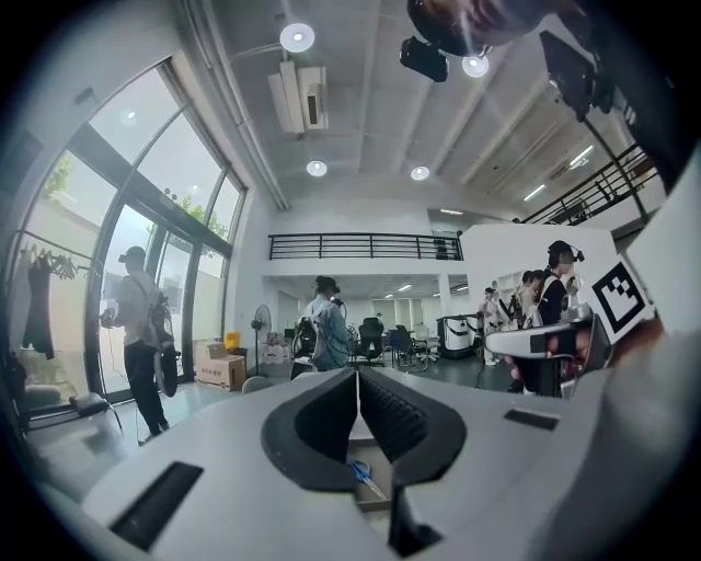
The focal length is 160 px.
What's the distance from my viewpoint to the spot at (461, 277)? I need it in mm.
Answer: About 4683 mm.
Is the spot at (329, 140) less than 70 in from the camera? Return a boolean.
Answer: False
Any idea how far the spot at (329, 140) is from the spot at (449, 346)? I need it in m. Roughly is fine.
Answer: About 6.16 m.
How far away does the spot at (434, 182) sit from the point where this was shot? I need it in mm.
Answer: About 5040 mm.
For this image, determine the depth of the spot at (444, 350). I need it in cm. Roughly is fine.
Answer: About 352 cm.
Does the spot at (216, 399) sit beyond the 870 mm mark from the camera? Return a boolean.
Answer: True
